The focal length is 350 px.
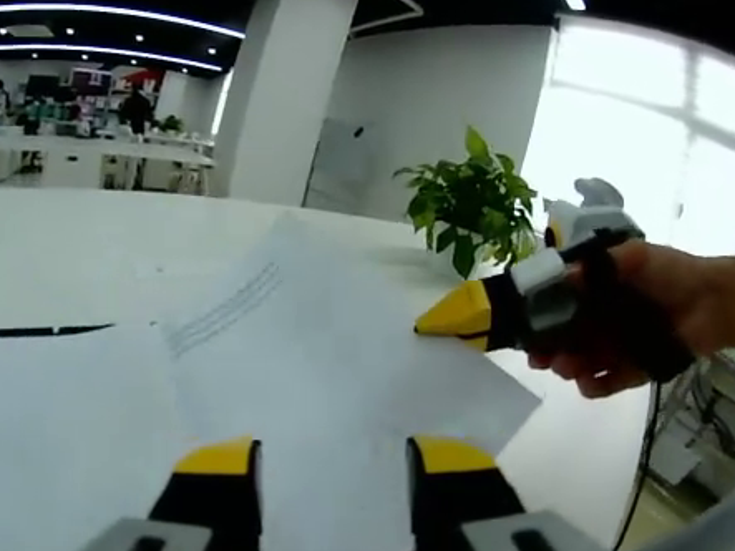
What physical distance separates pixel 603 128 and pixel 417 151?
1.629 meters

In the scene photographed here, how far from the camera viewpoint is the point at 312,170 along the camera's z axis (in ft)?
12.256

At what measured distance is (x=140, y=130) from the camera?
330.3cm

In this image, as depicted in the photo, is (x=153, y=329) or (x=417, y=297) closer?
(x=153, y=329)

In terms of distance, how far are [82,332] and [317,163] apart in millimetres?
3681

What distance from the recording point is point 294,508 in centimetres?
17.4

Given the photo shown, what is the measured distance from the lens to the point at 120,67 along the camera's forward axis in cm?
448.3

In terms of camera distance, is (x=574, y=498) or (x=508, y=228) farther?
(x=508, y=228)

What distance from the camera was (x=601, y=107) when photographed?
1.832 m

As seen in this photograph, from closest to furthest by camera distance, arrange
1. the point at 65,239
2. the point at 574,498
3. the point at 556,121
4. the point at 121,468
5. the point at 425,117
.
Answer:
1. the point at 121,468
2. the point at 574,498
3. the point at 65,239
4. the point at 556,121
5. the point at 425,117

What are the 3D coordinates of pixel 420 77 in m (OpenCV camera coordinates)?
(0.546, -1.897, 2.948)

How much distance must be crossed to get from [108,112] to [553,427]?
515.4 cm

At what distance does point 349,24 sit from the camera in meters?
2.580

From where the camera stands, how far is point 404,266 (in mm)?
837

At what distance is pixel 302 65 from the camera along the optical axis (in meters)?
2.524

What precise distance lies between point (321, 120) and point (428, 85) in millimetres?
1065

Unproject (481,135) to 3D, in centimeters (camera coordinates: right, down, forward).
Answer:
(93.0, -111.1, 253.0)

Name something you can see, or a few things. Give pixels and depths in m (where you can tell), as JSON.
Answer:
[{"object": "potted plant", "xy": [473, 214], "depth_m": 0.792}, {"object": "raised sheet", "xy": [299, 362]}]
